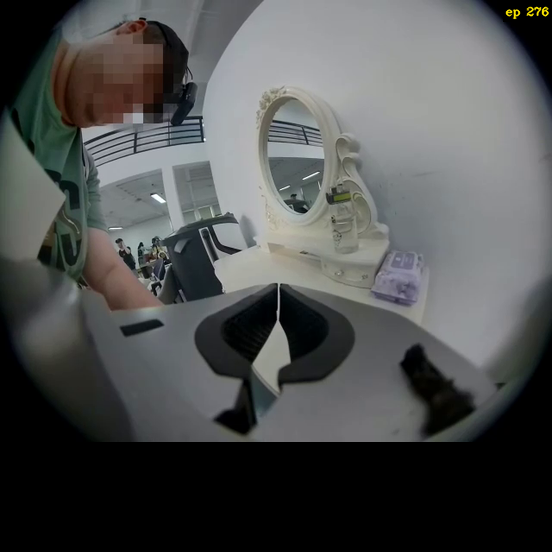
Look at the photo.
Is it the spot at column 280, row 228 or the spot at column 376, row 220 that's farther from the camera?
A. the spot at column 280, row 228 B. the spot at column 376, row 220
A
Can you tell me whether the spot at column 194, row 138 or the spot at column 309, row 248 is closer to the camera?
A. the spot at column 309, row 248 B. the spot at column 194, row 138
A
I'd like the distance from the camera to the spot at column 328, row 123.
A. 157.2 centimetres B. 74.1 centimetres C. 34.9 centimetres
C
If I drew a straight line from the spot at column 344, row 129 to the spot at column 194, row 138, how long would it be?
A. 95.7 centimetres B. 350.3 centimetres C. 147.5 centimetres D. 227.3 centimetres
B
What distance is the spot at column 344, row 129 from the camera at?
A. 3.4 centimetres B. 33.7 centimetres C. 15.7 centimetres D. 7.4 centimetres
B
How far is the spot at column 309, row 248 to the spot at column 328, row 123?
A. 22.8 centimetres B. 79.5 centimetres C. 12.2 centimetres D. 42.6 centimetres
D
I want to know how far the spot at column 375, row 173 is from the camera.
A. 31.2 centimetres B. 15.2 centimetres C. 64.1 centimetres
A
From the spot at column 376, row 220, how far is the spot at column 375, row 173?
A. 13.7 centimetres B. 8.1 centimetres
A
